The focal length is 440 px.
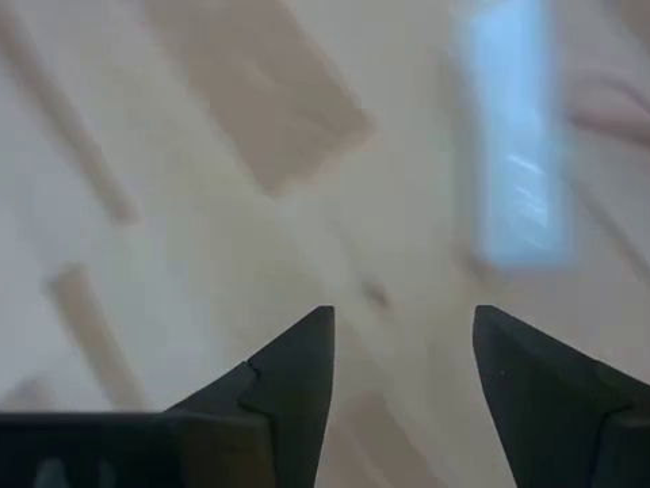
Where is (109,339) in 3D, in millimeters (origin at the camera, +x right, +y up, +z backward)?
(-79, -35, -168)

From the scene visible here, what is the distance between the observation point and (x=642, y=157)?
13.8 centimetres

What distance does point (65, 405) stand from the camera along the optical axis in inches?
6.64

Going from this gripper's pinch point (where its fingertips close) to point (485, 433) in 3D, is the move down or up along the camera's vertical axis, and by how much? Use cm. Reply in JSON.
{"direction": "down", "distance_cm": 4.3}

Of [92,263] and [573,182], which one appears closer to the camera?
[573,182]

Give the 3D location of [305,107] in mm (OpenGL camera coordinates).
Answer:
(-7, 50, -163)

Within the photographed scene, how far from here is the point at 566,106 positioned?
145 millimetres

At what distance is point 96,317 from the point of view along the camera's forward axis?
0.557 ft

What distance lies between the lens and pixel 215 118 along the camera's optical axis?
169 mm

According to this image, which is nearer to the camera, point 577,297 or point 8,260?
point 577,297

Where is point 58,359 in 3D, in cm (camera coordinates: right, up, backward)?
(-9.8, -4.3, -17.1)

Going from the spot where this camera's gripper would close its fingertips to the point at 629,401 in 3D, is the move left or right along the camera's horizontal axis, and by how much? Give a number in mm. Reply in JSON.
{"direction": "right", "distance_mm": 22}

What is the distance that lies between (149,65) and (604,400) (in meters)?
0.184

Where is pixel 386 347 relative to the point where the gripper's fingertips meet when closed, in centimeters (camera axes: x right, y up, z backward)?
(0.1, -1.6, -4.1)

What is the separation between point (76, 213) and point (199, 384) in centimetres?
8.1

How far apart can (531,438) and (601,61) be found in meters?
0.134

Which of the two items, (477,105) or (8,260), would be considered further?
(8,260)

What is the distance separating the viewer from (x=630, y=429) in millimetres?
50

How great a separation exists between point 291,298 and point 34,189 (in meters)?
0.112

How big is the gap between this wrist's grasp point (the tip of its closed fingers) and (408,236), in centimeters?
4.9

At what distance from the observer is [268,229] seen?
16.1 centimetres

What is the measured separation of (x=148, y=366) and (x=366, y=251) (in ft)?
0.294

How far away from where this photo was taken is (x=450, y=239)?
14.8cm

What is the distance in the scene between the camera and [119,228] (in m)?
0.172

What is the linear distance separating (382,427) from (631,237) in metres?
0.105
